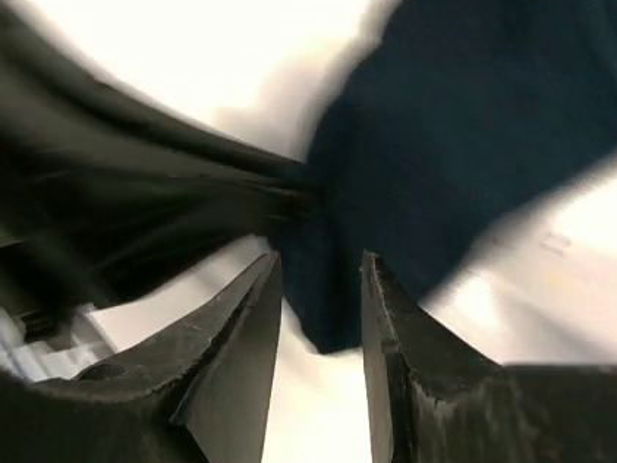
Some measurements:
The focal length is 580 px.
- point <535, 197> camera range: 0.172m
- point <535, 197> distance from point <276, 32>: 0.128m
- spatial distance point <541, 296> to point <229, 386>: 0.120m
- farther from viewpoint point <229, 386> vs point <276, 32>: point <276, 32>
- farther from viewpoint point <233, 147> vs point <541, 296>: point <233, 147>
